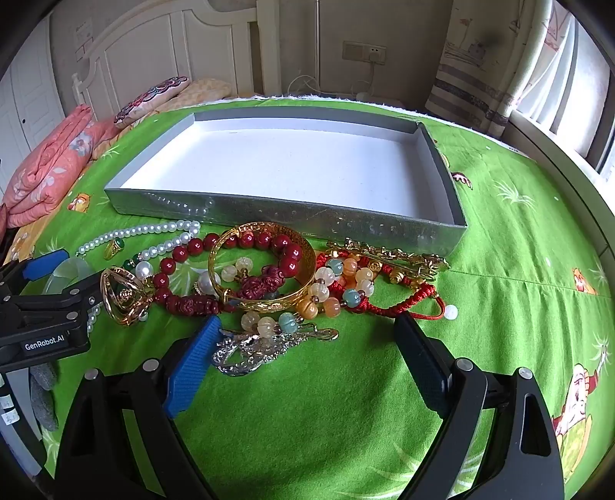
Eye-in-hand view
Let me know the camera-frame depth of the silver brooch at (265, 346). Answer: Somewhere near 98 mm.
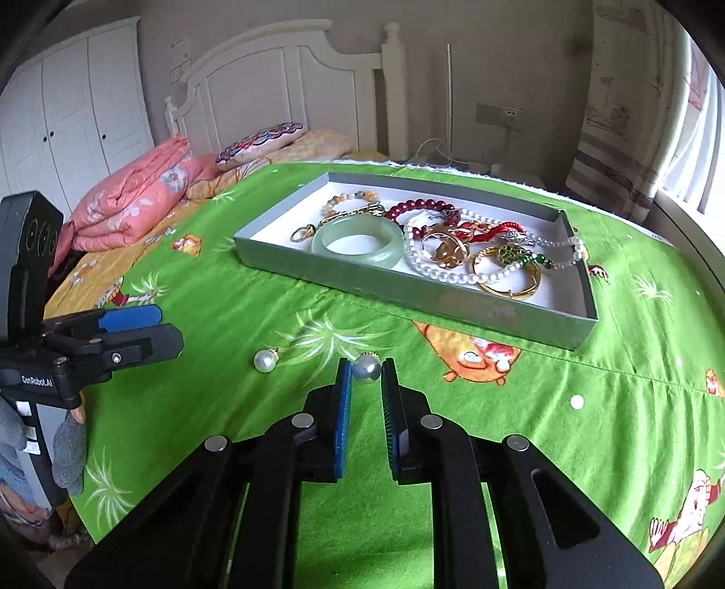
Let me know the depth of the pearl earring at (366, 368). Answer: Somewhere near 114 mm.
